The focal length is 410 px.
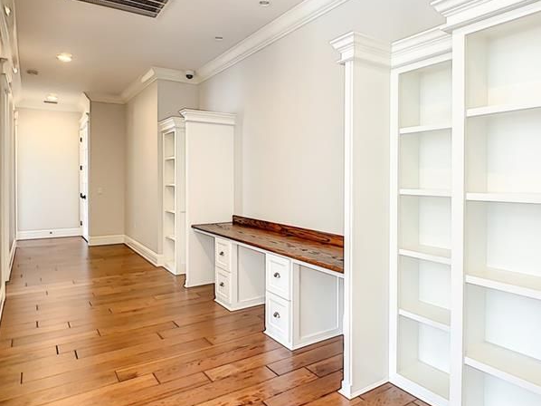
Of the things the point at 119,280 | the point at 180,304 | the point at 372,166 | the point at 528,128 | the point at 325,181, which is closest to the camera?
the point at 528,128

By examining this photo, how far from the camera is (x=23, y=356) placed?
2954 mm

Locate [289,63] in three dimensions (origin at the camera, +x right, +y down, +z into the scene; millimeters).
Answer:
(180, -1296, 3785)

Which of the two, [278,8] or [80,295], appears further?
[80,295]

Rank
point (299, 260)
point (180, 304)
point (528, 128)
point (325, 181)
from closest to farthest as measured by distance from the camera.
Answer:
point (528, 128) → point (299, 260) → point (325, 181) → point (180, 304)

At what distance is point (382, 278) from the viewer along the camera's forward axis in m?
2.36

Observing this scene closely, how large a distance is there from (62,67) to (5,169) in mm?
1761

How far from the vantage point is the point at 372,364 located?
2352mm

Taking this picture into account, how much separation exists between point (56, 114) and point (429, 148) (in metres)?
8.47

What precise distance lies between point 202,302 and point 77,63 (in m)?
3.71

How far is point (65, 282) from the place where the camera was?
5.02m

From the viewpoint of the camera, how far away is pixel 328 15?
128 inches

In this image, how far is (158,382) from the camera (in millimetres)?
2511

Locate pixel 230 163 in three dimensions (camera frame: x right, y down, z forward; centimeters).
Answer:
(-46, -46, 483)

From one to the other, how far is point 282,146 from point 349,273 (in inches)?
76.7

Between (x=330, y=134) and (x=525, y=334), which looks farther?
(x=330, y=134)

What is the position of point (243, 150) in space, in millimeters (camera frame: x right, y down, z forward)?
(-292, -594, 4679)

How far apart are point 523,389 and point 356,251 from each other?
0.99 m

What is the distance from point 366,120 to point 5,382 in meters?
2.61

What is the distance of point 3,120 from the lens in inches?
177

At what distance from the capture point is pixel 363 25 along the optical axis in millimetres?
2905

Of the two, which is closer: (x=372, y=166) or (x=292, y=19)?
(x=372, y=166)

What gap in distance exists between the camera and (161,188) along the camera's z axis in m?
5.85
